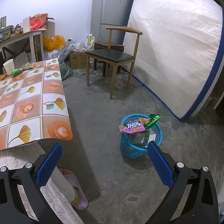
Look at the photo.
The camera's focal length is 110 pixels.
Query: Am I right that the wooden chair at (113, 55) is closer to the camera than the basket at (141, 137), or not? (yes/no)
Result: No.
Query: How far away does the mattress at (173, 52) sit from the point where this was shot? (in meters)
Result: About 0.837 m from the camera.
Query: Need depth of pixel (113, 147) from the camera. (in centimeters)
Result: Estimated at 69.9 cm.
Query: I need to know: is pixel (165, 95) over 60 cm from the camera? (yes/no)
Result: Yes.
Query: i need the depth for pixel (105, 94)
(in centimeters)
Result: It's roughly 110.9 cm from the lens.
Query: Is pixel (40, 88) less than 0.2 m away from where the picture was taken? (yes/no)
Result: No.
